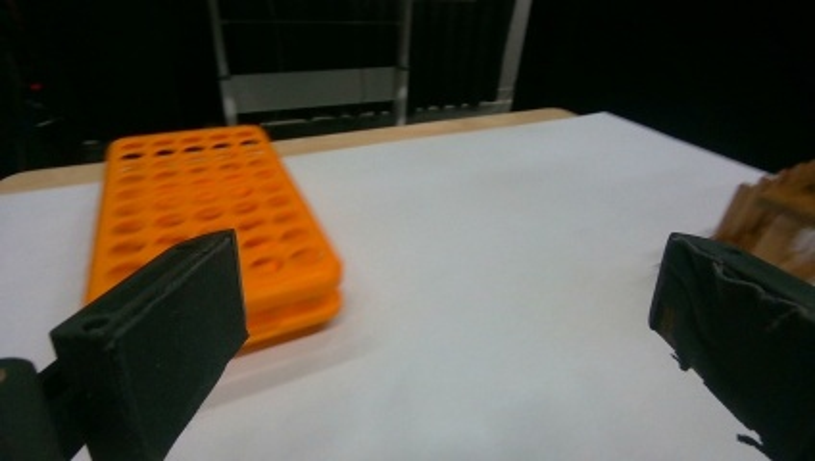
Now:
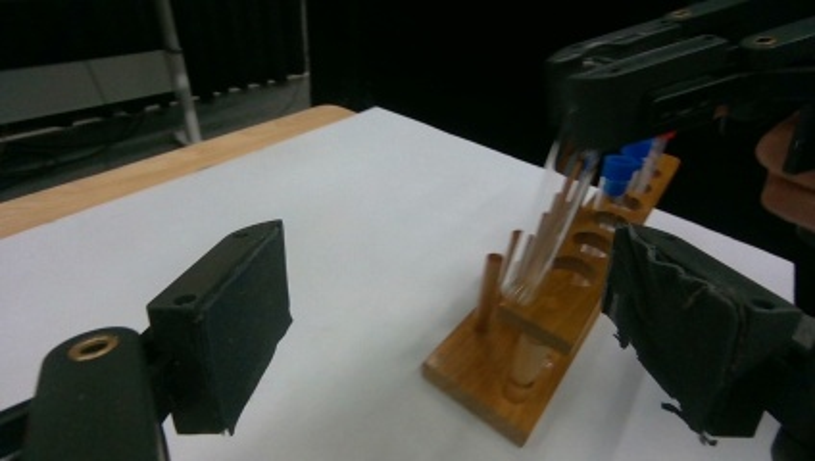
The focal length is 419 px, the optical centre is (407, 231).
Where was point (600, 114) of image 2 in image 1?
moved
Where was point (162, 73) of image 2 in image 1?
[388, 86]
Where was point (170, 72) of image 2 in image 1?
[394, 84]
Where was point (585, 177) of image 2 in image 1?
moved
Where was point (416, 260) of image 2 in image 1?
[648, 210]
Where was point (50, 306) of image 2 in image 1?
[405, 181]
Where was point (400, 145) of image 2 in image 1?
[627, 141]
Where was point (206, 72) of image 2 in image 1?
[415, 90]
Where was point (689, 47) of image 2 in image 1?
moved
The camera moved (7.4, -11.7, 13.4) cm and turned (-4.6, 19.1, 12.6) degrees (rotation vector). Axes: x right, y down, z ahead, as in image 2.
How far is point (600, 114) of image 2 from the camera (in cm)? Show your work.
In image 1: it moved, so can't triangulate
Estimated depth: about 11.5 cm
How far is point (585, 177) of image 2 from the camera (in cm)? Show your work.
In image 1: it moved, so can't triangulate
Estimated depth: about 13.5 cm
